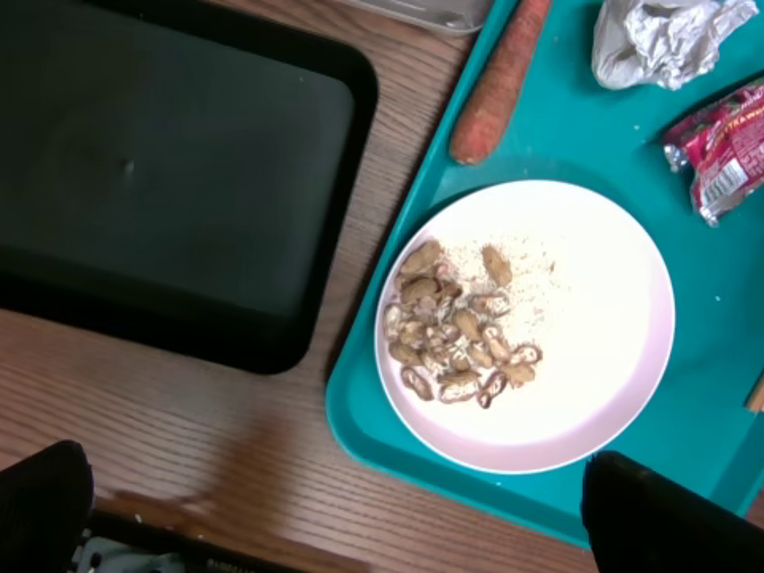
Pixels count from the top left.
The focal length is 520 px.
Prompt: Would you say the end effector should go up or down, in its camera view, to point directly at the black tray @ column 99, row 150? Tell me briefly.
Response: Up, toward the black tray @ column 99, row 150.

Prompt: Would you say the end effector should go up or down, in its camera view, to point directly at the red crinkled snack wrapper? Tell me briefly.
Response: Up, toward the red crinkled snack wrapper.

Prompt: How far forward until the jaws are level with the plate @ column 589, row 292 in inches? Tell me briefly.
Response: Roughly 8.8 in.

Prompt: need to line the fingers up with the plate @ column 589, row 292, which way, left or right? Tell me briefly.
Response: Right, I think.

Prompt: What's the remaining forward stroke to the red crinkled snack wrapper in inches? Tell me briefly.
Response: 9.1 in from the fingertips.

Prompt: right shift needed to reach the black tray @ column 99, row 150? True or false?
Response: false

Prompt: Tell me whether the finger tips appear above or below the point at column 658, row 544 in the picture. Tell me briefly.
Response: In the picture, the finger tips are above the point at column 658, row 544.

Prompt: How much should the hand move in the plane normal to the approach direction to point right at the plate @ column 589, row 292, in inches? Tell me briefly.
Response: Shift 6.3 in right and 2.9 in down.

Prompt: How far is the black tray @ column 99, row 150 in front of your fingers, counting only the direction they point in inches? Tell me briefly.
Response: The black tray @ column 99, row 150 is 9.4 in ahead.

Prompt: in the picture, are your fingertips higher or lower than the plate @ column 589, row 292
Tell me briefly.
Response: In the picture, the fingertips appear lower than the plate @ column 589, row 292.

